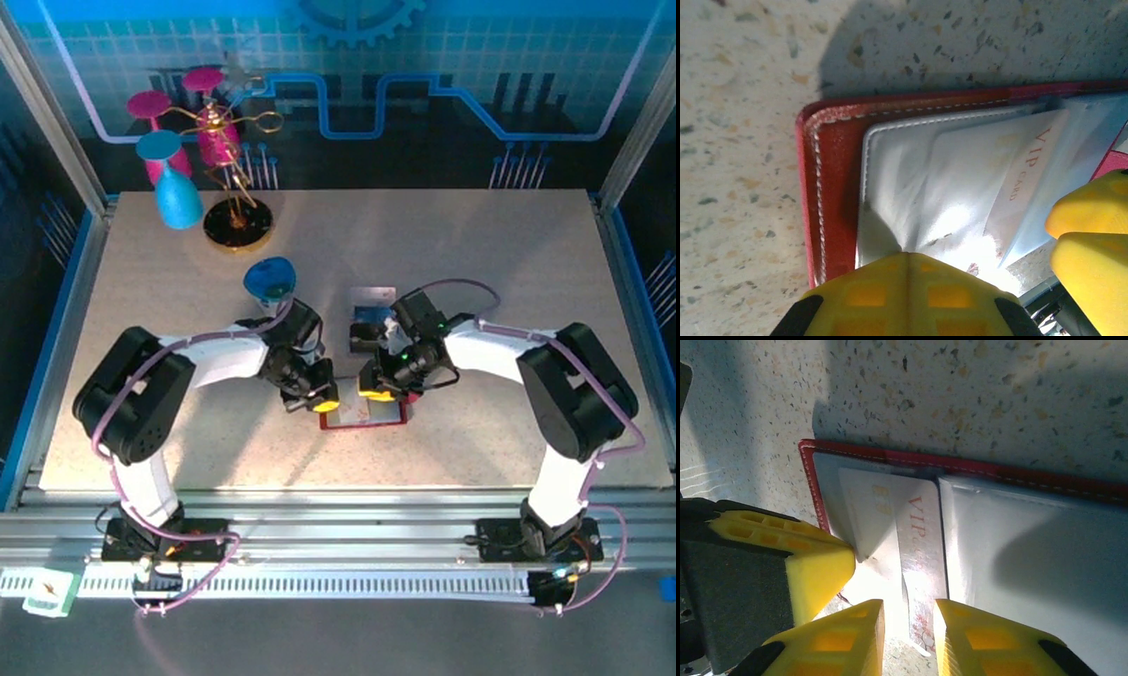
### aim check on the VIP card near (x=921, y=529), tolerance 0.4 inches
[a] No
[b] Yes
a

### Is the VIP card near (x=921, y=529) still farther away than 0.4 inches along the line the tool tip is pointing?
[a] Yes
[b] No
a

